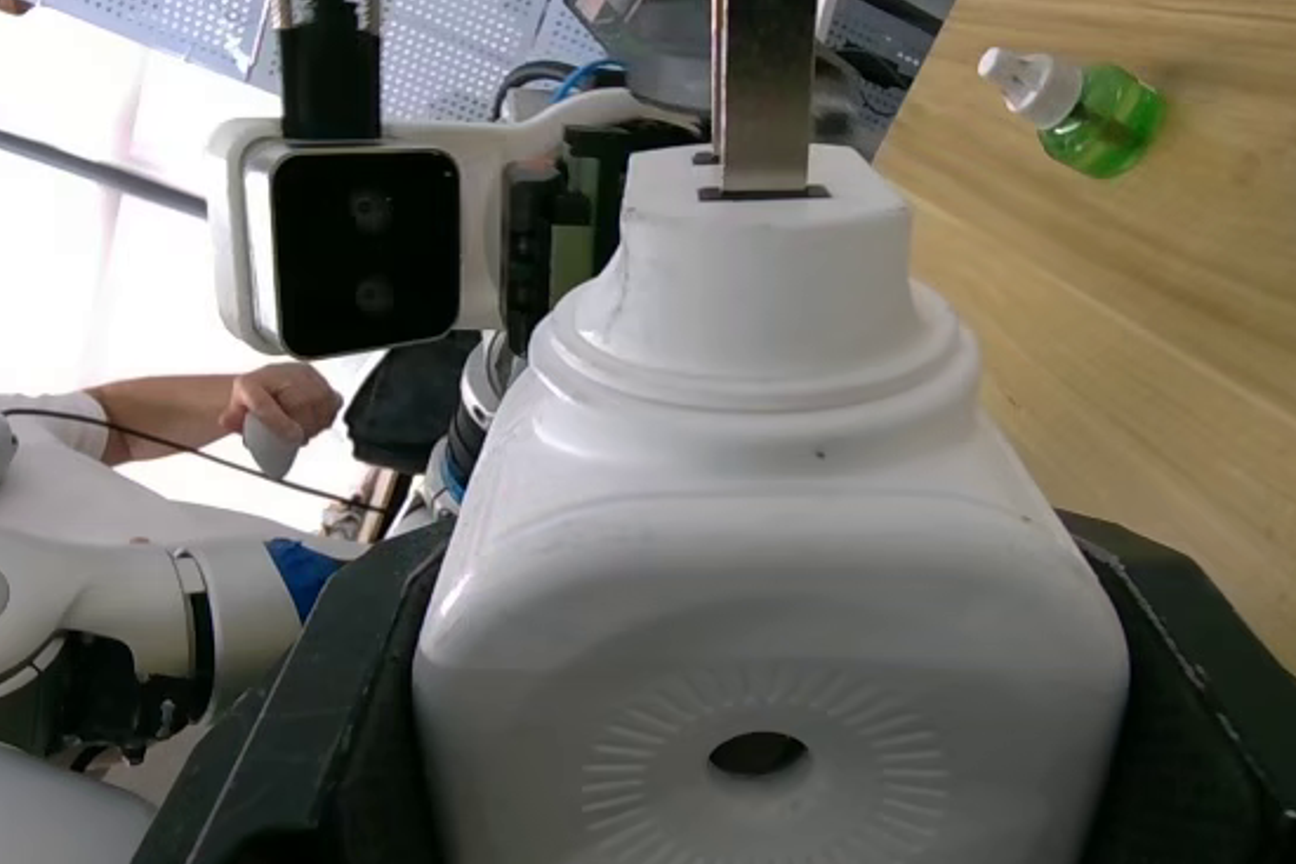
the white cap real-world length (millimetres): 45
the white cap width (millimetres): 26
